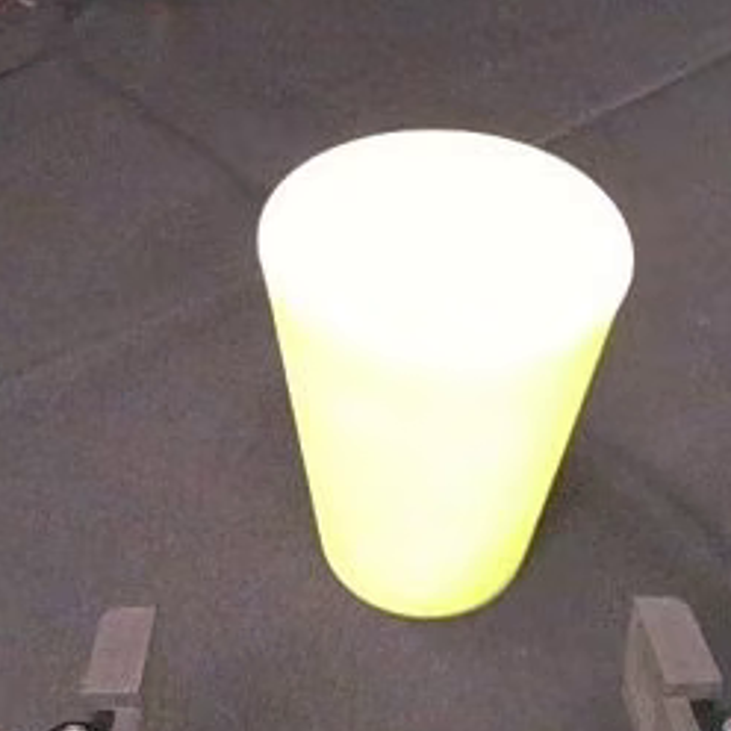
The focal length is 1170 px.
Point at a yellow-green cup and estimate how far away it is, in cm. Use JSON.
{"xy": [405, 425], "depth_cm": 18.6}
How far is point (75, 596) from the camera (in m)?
0.241
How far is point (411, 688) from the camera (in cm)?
22.5
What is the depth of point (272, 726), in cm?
21.9
